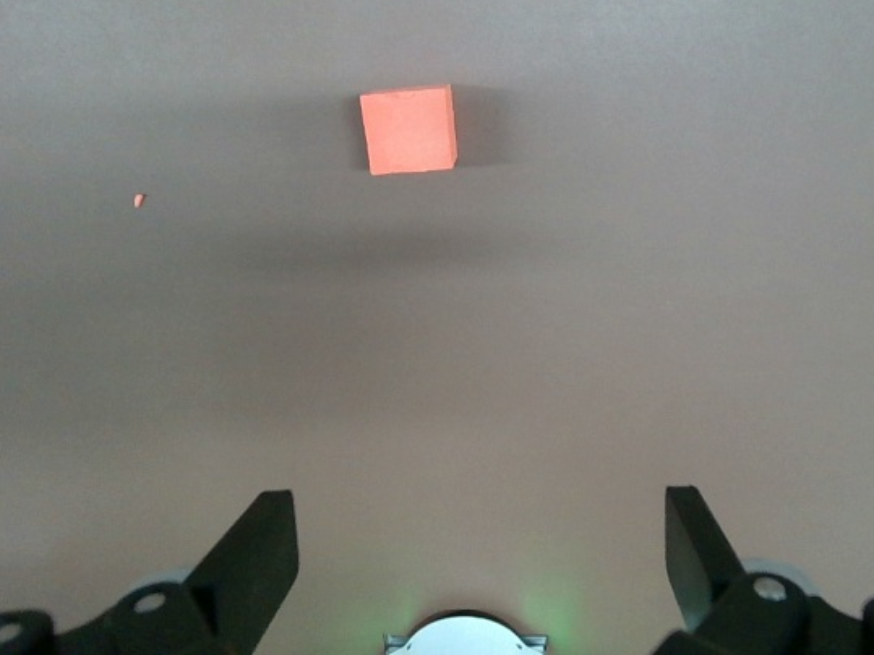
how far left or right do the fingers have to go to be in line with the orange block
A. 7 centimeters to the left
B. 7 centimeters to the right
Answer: A.
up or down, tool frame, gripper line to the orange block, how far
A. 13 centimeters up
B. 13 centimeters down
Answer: A.
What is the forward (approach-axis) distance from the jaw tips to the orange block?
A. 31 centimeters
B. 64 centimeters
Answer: A.
